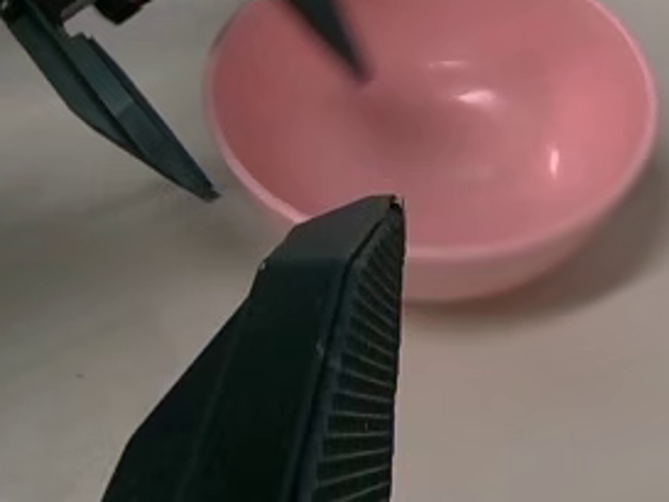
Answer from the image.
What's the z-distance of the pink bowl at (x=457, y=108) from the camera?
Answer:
0.335 m.
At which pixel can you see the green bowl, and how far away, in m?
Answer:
I can't find the green bowl in this picture.
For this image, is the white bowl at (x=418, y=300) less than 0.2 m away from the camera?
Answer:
I can't find the white bowl in this picture.
